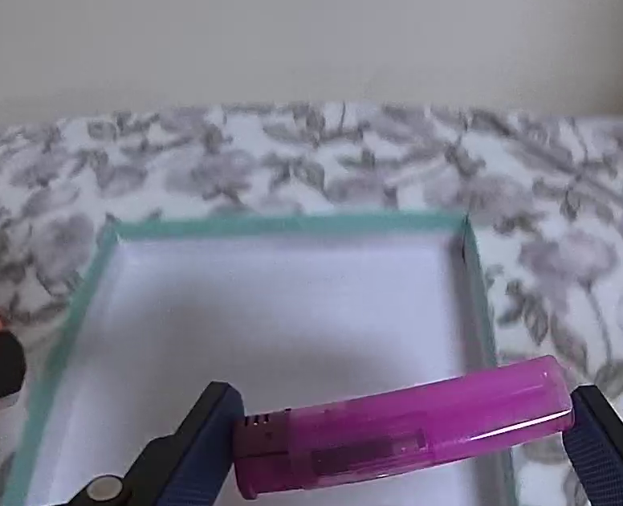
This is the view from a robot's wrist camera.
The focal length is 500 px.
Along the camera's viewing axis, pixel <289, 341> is 0.263 m out.
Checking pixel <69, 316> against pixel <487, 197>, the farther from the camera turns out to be pixel <487, 197>.
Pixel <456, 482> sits 0.196 m from the camera.
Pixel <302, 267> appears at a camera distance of 0.299 m.
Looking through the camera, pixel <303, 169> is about 0.376 m away.
